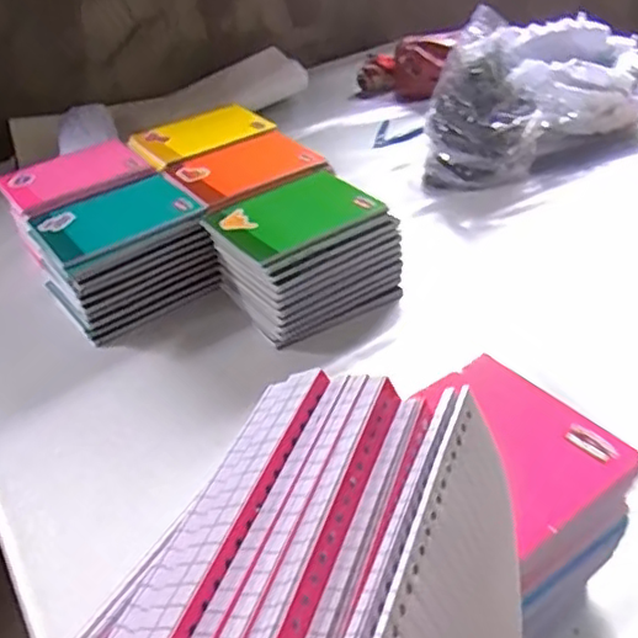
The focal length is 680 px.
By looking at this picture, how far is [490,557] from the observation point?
0.736 feet

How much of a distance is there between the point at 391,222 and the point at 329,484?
71.8 centimetres

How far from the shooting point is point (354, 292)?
2.903 ft

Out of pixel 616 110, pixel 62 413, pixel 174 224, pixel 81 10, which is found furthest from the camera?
pixel 81 10

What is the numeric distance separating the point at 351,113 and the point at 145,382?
0.817m

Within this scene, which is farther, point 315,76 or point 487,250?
point 315,76

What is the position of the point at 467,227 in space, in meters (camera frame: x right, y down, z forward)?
(0.232, -0.143, 1.065)

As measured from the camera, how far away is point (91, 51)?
4.923 ft

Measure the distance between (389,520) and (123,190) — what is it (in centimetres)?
87.0

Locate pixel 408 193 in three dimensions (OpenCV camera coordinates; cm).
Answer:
(15.1, -21.1, 115.4)

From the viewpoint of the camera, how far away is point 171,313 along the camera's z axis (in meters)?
0.937

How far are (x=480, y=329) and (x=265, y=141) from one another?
1.489 feet

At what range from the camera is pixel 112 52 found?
1.533 meters

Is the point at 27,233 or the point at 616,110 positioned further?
the point at 616,110

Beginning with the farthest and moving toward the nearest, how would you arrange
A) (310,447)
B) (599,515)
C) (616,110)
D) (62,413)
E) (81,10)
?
(81,10) → (616,110) → (62,413) → (599,515) → (310,447)

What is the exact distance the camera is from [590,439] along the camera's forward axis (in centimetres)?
47.0

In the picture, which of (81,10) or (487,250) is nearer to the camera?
(487,250)

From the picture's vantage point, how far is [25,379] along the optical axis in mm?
842

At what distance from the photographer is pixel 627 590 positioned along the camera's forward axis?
0.566 metres

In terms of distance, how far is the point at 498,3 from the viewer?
195.0 cm

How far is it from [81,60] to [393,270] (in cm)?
98.1

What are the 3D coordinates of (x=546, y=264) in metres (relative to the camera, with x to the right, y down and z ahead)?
(0.331, -0.080, 0.991)

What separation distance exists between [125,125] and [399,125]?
0.546 m
